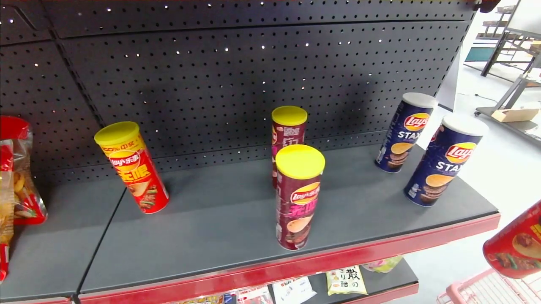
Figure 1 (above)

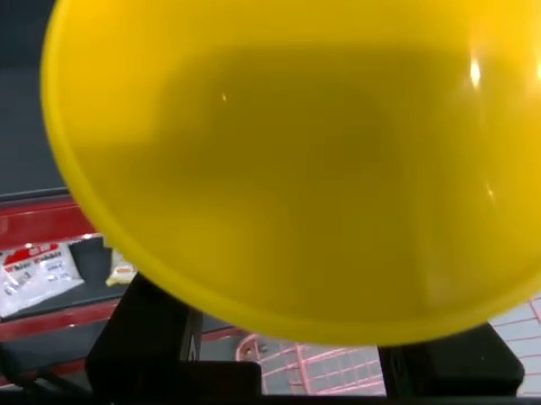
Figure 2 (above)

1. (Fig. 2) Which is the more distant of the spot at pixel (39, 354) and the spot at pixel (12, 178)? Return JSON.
{"value": "spot at pixel (39, 354)"}
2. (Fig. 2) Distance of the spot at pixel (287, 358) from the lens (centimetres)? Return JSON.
{"value_cm": 112.2}
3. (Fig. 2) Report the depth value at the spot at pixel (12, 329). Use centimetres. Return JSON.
{"value_cm": 60.9}
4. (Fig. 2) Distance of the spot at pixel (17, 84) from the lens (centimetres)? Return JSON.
{"value_cm": 31.7}
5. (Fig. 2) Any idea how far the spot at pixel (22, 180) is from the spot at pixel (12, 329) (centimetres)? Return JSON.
{"value_cm": 47.8}
